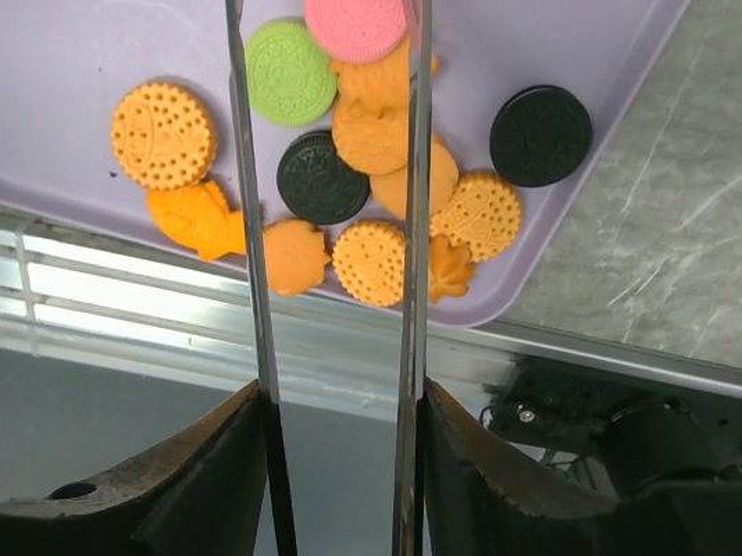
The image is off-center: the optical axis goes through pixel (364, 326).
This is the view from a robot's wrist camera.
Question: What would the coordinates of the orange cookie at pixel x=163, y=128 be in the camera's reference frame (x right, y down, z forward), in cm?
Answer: (-9.1, -9.0, 24.8)

